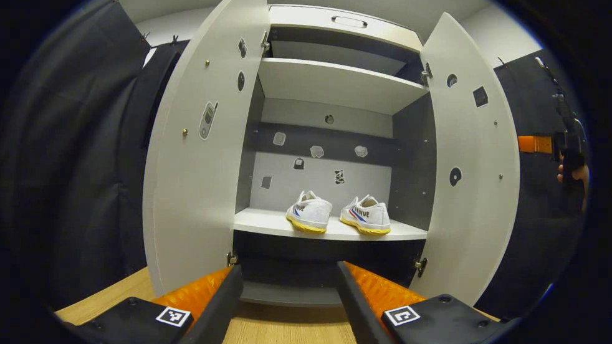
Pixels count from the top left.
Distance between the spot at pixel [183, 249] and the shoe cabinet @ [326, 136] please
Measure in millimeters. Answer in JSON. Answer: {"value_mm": 614}
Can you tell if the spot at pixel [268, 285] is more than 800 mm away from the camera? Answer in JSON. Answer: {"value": false}
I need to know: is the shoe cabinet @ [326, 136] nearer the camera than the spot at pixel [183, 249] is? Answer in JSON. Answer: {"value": false}
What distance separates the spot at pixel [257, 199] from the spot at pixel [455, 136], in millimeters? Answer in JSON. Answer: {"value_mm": 639}
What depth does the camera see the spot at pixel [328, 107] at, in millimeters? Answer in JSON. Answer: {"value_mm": 697}
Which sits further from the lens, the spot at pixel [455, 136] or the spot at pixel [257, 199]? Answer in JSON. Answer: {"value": "spot at pixel [257, 199]"}
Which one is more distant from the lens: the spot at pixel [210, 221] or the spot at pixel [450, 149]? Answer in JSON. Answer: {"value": "spot at pixel [450, 149]"}
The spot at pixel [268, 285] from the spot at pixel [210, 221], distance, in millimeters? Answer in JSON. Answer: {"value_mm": 290}
